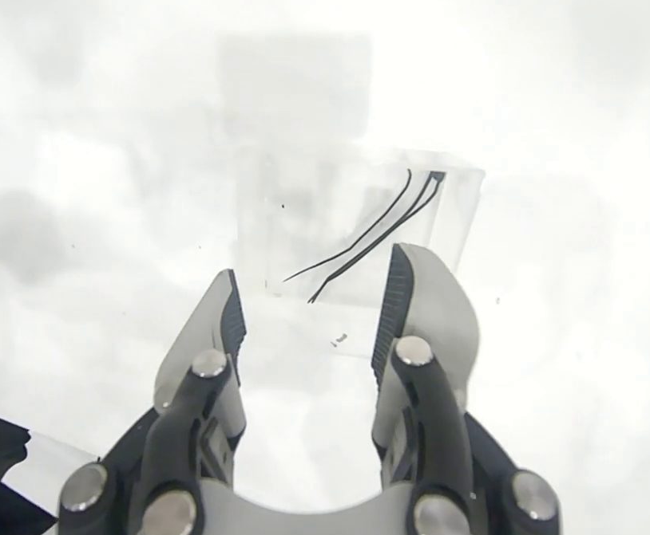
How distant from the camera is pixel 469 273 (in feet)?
0.632

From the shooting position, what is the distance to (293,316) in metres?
0.212

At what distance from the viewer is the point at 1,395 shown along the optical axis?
26.4cm

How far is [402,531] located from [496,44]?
0.172 m

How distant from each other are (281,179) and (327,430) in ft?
0.586

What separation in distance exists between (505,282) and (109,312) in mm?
237

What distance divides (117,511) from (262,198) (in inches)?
5.64

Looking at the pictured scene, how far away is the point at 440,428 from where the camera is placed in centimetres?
7.0

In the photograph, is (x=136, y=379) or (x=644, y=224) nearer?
(x=644, y=224)

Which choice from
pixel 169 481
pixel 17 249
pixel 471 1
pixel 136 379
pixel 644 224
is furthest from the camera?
pixel 136 379

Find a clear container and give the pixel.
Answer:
(278,212)

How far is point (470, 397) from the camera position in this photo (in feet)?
0.750

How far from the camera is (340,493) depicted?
28.0cm

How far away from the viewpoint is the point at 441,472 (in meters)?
0.064

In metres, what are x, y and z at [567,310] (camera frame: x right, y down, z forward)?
(0.130, 0.024, 0.198)

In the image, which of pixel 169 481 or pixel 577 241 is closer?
pixel 169 481

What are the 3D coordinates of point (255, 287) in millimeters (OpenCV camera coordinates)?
(-41, 12, 206)

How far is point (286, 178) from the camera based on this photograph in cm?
17.8
